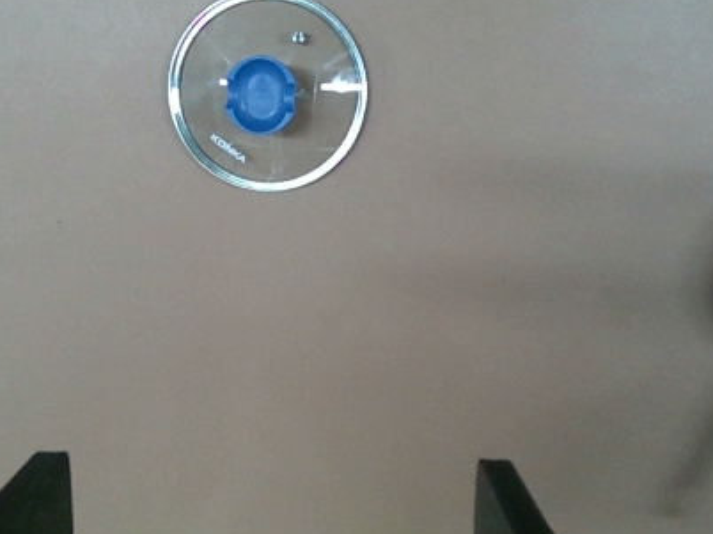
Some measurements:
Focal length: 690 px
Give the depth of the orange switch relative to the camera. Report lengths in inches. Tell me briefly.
I can't tell, because I don't see any orange switch.

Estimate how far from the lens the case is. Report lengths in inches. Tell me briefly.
I can't spot any case.

